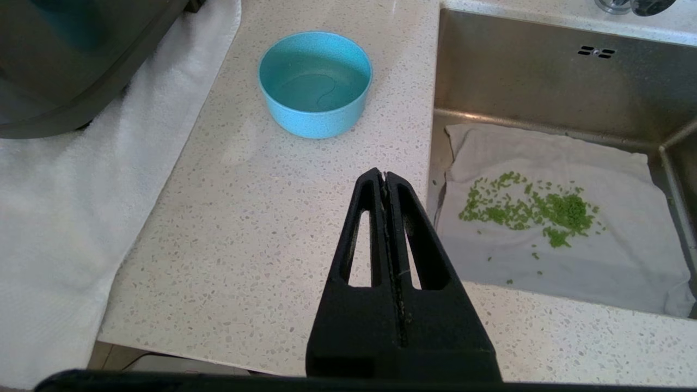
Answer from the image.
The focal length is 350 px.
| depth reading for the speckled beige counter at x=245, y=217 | 33cm |
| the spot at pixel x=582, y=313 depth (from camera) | 29cm |
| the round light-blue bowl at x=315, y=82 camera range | 40cm |
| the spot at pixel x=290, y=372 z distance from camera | 27cm |
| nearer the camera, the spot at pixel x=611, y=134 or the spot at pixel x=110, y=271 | The spot at pixel x=110, y=271 |
